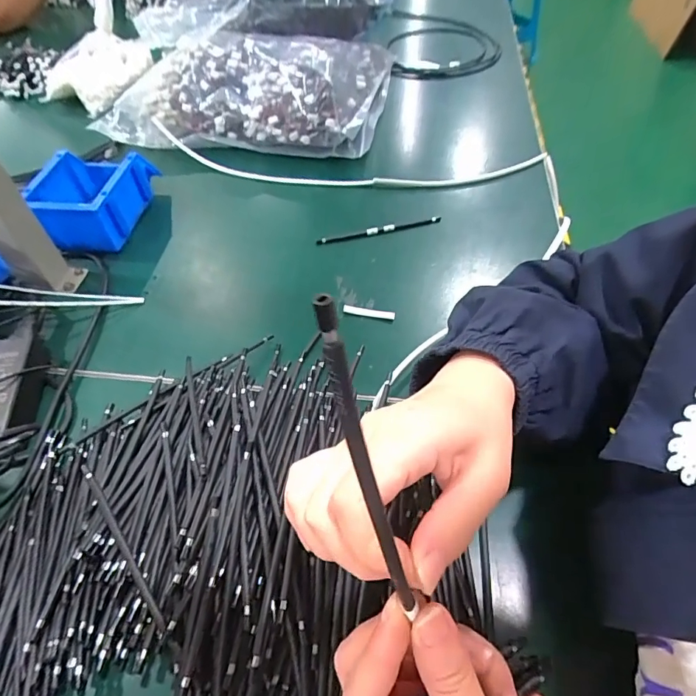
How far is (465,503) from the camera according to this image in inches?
7.62

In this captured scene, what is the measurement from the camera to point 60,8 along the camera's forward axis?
1.15 m

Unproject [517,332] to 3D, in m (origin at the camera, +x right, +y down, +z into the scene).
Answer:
(0.104, -0.010, 0.282)

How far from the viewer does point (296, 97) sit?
2.132ft

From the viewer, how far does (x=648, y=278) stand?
28.6 centimetres

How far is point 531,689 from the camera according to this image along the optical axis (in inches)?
8.23

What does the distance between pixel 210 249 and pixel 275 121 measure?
22.8 cm

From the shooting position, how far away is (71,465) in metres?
0.38

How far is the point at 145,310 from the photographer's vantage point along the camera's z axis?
523mm

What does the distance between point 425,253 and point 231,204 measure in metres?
0.27

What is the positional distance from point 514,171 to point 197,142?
465 millimetres

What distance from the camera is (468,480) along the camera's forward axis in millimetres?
197

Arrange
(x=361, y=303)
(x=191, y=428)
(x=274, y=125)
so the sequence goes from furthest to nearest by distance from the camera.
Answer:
(x=274, y=125)
(x=361, y=303)
(x=191, y=428)

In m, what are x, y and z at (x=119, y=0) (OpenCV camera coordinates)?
(-0.549, -0.833, 1.101)

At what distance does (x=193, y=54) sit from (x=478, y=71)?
50.3 centimetres

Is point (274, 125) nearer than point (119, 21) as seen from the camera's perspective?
Yes

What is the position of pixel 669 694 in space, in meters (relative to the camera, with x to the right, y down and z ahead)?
(0.161, 0.173, 0.230)

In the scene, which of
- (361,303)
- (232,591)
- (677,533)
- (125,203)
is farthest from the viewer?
(125,203)

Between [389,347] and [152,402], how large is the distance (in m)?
0.23

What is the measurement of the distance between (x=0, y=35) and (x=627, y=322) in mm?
1338

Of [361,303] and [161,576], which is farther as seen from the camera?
[361,303]

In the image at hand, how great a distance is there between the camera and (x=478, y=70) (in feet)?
2.78

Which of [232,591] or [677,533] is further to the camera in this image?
[232,591]
